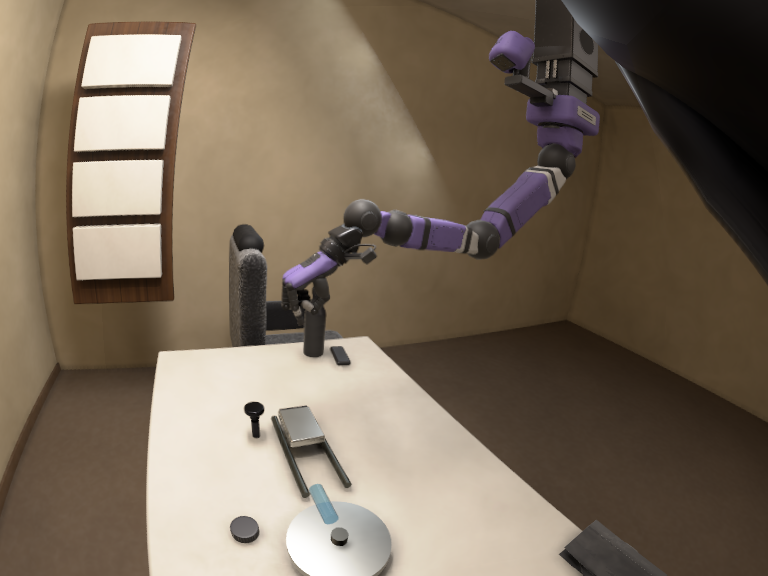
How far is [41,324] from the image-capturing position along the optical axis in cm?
161.9

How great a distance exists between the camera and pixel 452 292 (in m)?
3.333

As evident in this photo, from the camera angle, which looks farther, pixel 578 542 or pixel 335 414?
pixel 335 414

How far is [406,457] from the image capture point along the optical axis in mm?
777

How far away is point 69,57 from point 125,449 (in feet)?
7.863

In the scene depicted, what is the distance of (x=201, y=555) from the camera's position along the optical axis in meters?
0.433

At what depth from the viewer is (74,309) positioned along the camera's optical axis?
1.820 meters

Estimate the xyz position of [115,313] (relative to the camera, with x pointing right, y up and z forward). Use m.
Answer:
(-1.844, -0.175, 1.986)

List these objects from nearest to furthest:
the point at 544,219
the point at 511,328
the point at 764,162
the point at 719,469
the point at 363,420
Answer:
the point at 764,162, the point at 363,420, the point at 719,469, the point at 544,219, the point at 511,328

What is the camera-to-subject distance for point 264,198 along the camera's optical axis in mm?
2280

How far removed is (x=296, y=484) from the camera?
649 mm

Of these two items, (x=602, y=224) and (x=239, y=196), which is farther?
(x=602, y=224)

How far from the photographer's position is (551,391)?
8.711 ft

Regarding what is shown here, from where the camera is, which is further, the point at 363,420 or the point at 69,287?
the point at 69,287

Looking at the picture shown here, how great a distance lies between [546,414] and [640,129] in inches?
141.57

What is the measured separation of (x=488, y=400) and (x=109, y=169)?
2711 millimetres

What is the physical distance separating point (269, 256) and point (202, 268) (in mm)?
481

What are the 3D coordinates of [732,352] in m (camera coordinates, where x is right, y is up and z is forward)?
(3.678, -0.681, 2.475)

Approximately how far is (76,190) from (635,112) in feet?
17.336

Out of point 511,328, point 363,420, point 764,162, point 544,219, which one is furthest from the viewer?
point 511,328

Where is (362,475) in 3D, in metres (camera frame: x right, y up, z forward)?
(-0.047, -0.406, 0.705)

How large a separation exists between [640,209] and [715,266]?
45.96 inches

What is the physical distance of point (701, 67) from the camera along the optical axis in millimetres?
106
